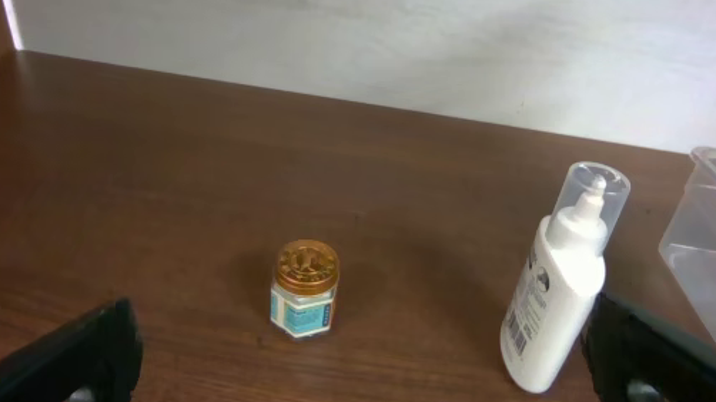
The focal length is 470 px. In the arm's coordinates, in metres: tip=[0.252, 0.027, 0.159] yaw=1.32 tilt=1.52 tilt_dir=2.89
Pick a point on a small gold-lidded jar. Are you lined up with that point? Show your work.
Small gold-lidded jar: at (304, 284)
Where the gripper would land if lowered vertically: below the image
Offset right in the image ≈ -0.021 m
Offset up in the image ≈ 0.131 m
Image right, in the arm's axes = (cos(yaw), sin(yaw)) = (cos(1.32), sin(1.32)) = (0.248, 0.969)
Image up, in the arm's axes = (-sin(yaw), cos(yaw)) = (-0.969, 0.248)
Move = offset right × image right + offset up × image up = -0.021 × (0.248, 0.969) + 0.131 × (-0.969, 0.248) = (-0.132, 0.012) m
New position = tip + move = (0.252, 0.027) + (-0.132, 0.012) = (0.120, 0.039) m
Distance to move = √((-0.132)² + 0.012²) = 0.133 m
Lined up (within 0.02 m)? 0.133 ≥ 0.02, so no
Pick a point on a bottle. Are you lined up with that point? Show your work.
Bottle: at (561, 281)
Where the gripper would land if lowered vertically: below the image
Offset right in the image ≈ 0.107 m
Offset up in the image ≈ 0.105 m
Image right, in the arm's axes = (cos(yaw), sin(yaw)) = (cos(1.32), sin(1.32)) = (0.248, 0.969)
Image up, in the arm's axes = (-sin(yaw), cos(yaw)) = (-0.969, 0.248)
Move = offset right × image right + offset up × image up = 0.107 × (0.248, 0.969) + 0.105 × (-0.969, 0.248) = (-0.075, 0.130) m
New position = tip + move = (0.252, 0.027) + (-0.075, 0.130) = (0.177, 0.157) m
Distance to move = √((-0.075)² + 0.130²) = 0.150 m
Lined up (within 0.02 m)? 0.150 ≥ 0.02, so no
